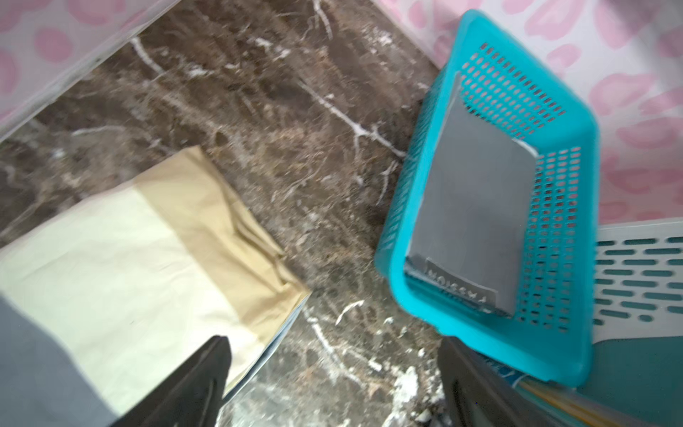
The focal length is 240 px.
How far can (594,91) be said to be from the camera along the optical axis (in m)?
0.353

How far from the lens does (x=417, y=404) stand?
296 mm

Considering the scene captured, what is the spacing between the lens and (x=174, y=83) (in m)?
0.267

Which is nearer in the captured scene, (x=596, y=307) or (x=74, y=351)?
(x=74, y=351)

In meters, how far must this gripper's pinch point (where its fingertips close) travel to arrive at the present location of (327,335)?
0.198

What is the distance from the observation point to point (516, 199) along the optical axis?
1.168 feet

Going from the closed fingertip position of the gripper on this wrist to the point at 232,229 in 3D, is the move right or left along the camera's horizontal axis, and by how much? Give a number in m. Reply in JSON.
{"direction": "left", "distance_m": 0.103}

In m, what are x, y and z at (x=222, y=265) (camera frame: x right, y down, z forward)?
(-0.109, 0.048, 0.234)

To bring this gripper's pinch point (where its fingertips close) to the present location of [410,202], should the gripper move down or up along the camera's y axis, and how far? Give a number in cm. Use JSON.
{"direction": "up", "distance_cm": 5.9}

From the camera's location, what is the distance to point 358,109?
34.1 cm

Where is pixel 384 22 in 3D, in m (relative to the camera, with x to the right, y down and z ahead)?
(0.081, -0.288, 0.387)

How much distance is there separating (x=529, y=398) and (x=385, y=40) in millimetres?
470

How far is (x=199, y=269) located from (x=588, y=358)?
1.334 ft

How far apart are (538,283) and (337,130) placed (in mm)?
322

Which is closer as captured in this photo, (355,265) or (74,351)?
(74,351)

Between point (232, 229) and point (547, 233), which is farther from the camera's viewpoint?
point (547, 233)

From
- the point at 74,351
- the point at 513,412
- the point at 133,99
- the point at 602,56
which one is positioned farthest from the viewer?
the point at 602,56

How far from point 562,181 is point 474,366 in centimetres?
38.8

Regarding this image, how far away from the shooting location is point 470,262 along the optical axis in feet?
1.032

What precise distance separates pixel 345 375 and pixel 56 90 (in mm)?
405

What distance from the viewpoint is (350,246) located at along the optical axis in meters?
0.302

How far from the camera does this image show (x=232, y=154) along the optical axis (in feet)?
0.904

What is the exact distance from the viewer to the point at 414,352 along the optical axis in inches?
12.05

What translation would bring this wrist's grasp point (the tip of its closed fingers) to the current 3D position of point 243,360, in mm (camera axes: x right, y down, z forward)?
(-86, 79, 129)

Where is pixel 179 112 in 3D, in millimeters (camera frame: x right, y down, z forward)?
(-171, -104, 264)

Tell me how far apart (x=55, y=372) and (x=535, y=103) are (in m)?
0.596

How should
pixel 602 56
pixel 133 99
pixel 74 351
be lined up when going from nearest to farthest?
pixel 74 351
pixel 133 99
pixel 602 56
